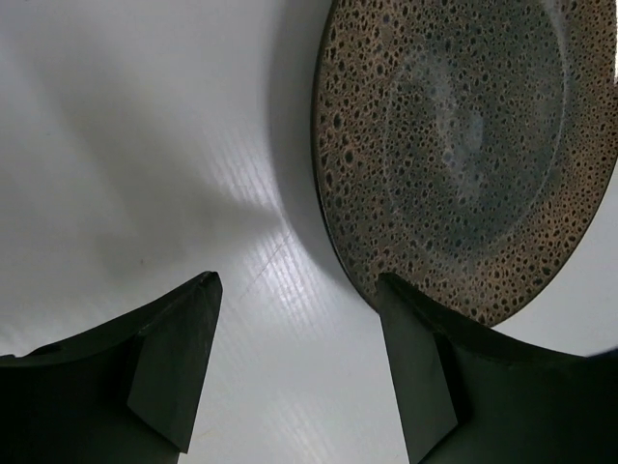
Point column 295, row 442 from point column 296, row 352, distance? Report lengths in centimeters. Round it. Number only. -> 6
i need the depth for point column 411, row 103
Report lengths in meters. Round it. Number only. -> 0.19
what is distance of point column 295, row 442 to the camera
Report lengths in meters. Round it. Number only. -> 0.22
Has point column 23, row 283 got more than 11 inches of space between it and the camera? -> No.
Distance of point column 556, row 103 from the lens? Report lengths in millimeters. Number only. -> 240
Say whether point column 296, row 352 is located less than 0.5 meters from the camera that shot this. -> Yes.
